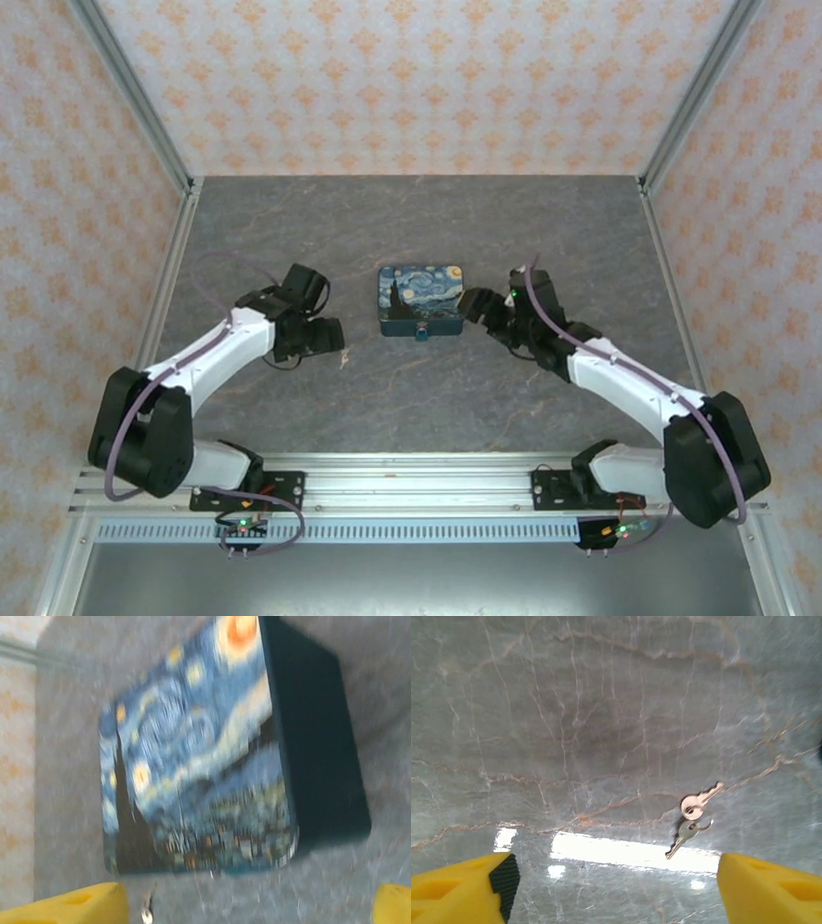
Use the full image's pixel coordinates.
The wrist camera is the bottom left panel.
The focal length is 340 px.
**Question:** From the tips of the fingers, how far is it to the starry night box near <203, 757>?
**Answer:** 0.09 metres

